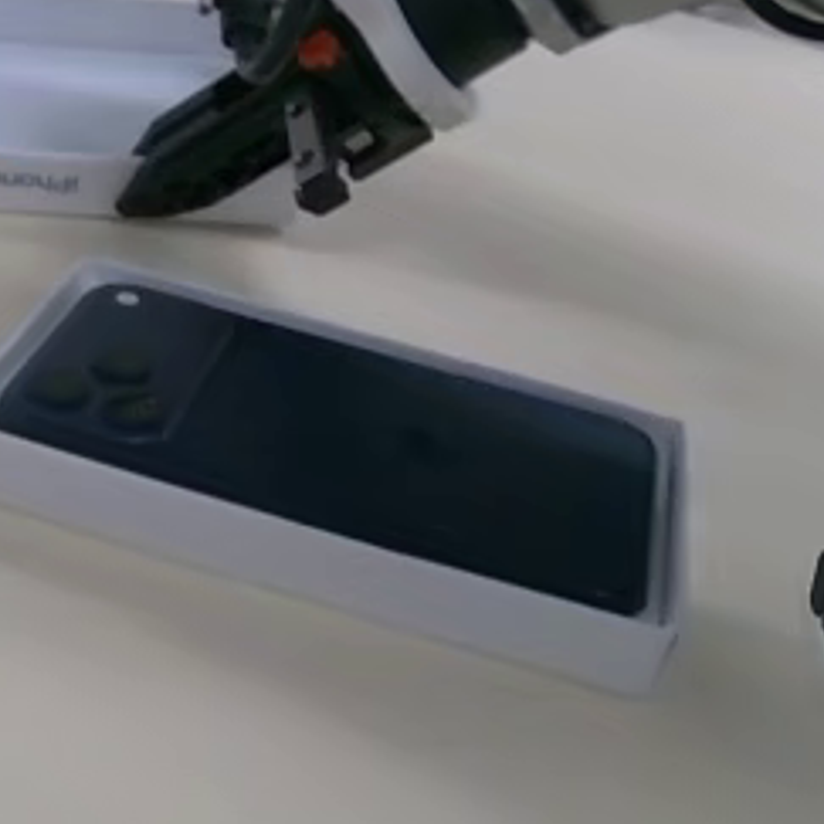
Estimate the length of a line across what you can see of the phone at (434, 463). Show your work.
Real size ≈ 15.4 cm
Edge pixels: (37, 351), (657, 527)
Size in the image = √((657 - 37)² + (527 - 351)²) = 644 px
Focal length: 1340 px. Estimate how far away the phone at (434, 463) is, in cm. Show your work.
Depth = focal length × real size / size in the image = 1340 × 15.4 / 644 = 32.0 cm
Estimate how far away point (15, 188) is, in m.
0.40
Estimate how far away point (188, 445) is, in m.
0.31
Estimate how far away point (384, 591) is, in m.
0.29
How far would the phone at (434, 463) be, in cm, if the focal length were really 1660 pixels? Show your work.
Depth = focal length × real size / size in the image = 1660 × 15.4 / 644 = 39.7 cm
